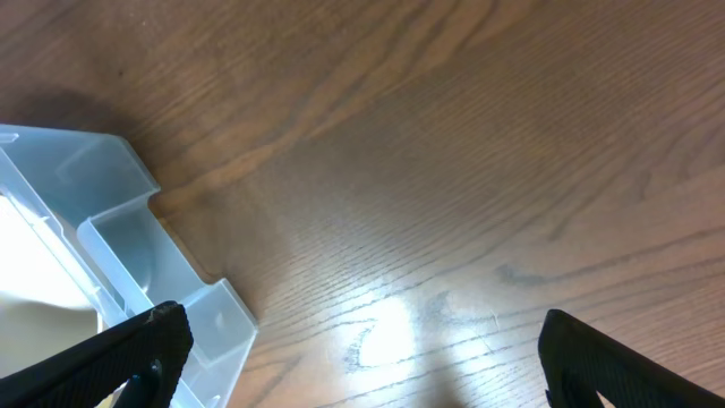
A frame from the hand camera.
How far does the camera sit from the point at (540, 380)? -> Roughly 13.5 inches.
So how far away from us is the point at (152, 390) in this picture? -> Maybe 3.3 inches.
What depth does the camera see the point at (461, 229) at? -> 12.7 inches from the camera.
